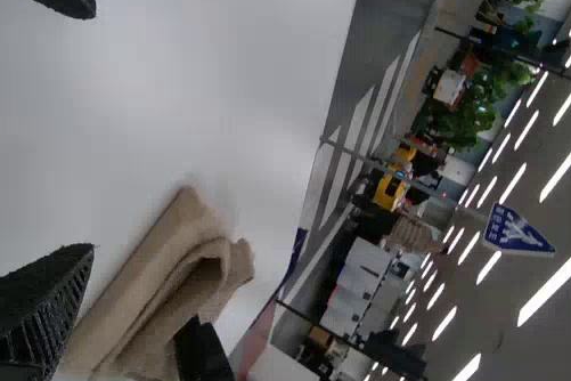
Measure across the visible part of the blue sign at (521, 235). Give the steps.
True span ≈ 50.3 cm
Edge pixels: (486, 222), (552, 247)
Span in pixels = √((552 - 486)² + (247 - 222)²) = 71 px
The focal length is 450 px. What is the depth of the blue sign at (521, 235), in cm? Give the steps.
Distance from the camera = focal length × true span / span in pixels = 450 × 50.3 / 71 = 318.8 cm
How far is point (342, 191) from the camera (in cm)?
645.3
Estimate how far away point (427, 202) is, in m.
9.827
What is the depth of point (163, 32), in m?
0.310
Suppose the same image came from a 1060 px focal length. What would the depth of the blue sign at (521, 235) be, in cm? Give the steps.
Distance from the camera = focal length × true span / span in pixels = 1060 × 50.3 / 71 = 751.0 cm
